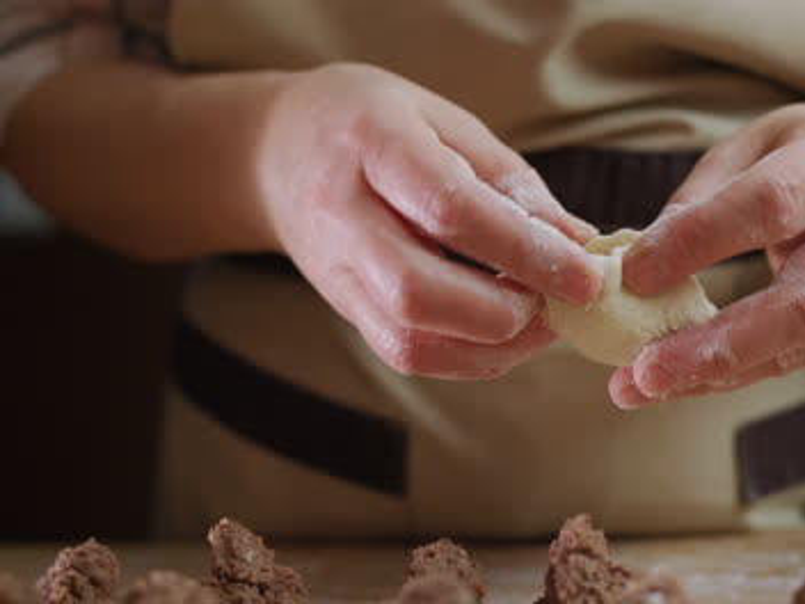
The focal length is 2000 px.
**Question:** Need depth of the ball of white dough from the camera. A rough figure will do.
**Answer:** 749mm

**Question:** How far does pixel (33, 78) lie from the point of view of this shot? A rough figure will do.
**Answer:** 949mm

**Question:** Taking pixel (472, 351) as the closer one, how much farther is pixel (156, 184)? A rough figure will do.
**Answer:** 165mm

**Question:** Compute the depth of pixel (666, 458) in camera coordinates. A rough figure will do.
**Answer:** 913mm

